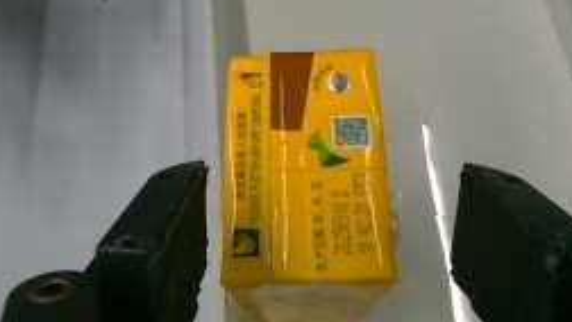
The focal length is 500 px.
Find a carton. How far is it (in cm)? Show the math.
Location: (307, 184)
Endpoints: (221, 194), (386, 186)
Span in the image = √((386 − 221)² + (194 − 186)²) = 165 px
True span ≈ 4.0 cm
Distance = focal length × true span ÷ span in the image = 500 × 4.0 ÷ 165 = 12.1 cm
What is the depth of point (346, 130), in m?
0.127
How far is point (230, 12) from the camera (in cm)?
27.0
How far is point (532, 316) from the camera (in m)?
0.074
